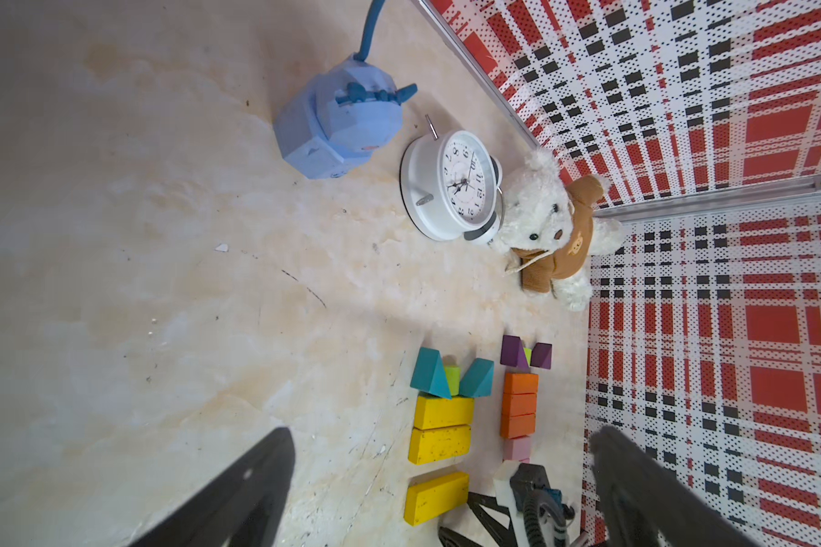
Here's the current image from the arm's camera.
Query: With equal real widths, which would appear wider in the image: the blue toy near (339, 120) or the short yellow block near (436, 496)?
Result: The blue toy
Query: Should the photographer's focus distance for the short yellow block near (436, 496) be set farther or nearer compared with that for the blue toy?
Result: Farther
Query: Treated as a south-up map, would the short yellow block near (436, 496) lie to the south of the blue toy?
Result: No
